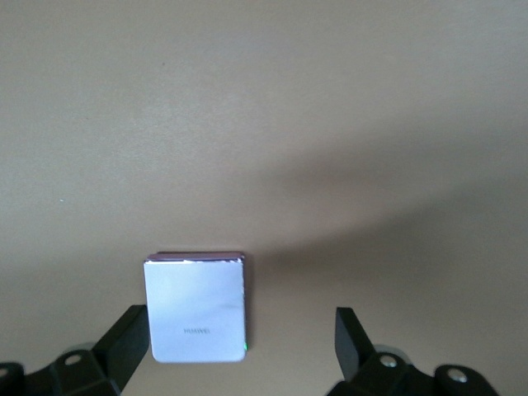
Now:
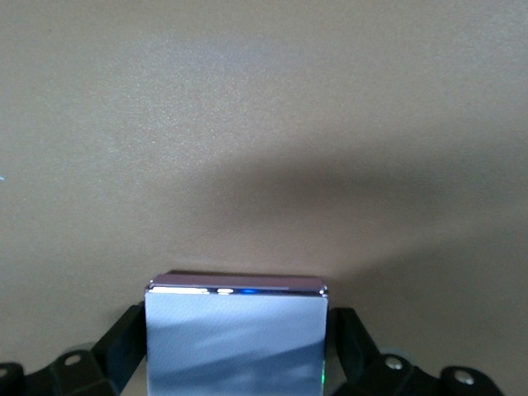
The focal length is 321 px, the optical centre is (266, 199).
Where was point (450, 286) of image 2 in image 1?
[314, 256]
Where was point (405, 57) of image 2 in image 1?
[281, 131]
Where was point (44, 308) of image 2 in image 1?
[87, 274]
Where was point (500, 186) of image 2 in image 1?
[337, 200]
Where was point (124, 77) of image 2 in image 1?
[127, 144]
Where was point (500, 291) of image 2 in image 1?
[341, 258]
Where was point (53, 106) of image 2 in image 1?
[88, 160]
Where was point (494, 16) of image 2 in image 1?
[327, 110]
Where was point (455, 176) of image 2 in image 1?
[313, 195]
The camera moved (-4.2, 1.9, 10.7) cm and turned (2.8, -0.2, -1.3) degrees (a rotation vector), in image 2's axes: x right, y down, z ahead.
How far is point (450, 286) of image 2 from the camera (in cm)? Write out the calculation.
Same point in image 1: (314, 256)
Lens distortion: small
With the camera's turn undone = (314, 256) rotated by (-2.8, 0.2, 1.3) degrees = (314, 273)
Shift in x = 314 - 450 = -136 px
Pixels from centre = 314 - 266 = 48 px
Depth = (focal length * move right - pixels from centre * move ahead) / shift = (321 * (-4.2) - 48 * 10.7) / (-136) = (-1348.2 - 513.6) / (-136) = -1861.8 / (-136) = 13.7 cm
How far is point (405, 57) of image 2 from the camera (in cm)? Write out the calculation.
Same point in image 1: (281, 131)
Lens distortion: small
With the camera's turn undone = (281, 131) rotated by (-2.8, 0.2, 1.3) degrees = (283, 148)
Shift in x = 283 - 405 = -122 px
Pixels from centre = 283 - 266 = 17 px
Depth = (focal length * move right - pixels from centre * move ahead) / shift = (321 * (-4.2) - 17 * 10.7) / (-122) = (-1348.2 - 181.9) / (-122) = -1530.1 / (-122) = 12.5 cm
